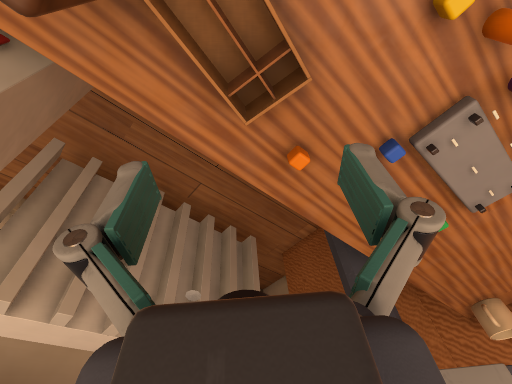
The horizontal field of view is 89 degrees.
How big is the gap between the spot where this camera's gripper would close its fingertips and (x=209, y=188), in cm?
125.9

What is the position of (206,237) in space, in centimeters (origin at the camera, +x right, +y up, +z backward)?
(-23.0, -21.2, -121.5)

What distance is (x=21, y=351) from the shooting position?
102.5cm

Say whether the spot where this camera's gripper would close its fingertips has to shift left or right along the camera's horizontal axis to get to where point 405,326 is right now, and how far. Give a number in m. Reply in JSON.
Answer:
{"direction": "right", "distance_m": 0.035}

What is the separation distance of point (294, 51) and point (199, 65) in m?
0.097

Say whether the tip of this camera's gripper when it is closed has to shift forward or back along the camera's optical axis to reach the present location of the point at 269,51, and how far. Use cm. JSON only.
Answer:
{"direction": "forward", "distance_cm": 16.5}

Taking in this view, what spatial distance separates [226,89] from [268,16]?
0.087 metres

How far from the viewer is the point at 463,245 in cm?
60.1

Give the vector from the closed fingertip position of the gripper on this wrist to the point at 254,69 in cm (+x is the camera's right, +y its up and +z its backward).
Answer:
(0.3, 11.9, -14.1)

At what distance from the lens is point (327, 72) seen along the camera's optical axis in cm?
32.7

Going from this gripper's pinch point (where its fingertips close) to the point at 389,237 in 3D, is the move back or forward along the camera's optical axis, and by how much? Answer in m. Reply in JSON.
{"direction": "back", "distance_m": 0.051}

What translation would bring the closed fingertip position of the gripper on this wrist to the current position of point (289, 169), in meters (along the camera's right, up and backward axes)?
(0.058, 0.026, -0.287)

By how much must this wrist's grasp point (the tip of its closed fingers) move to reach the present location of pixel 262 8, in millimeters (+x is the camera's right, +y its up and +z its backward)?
(11, 183, -139)

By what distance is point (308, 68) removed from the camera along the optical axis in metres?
0.322

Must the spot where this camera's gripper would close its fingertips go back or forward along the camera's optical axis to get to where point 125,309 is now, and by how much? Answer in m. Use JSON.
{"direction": "back", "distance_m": 0.060}

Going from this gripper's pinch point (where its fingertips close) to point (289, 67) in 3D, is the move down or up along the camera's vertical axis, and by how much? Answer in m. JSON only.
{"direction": "up", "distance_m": 0.140}

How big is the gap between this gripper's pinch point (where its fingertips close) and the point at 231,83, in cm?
21.6

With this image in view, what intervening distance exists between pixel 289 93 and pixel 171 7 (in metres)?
0.150

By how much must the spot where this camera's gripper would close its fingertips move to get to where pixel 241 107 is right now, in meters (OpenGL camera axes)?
(-0.014, 0.093, -0.186)

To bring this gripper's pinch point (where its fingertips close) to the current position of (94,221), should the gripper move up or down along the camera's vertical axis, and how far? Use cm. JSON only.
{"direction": "down", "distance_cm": 2.2}
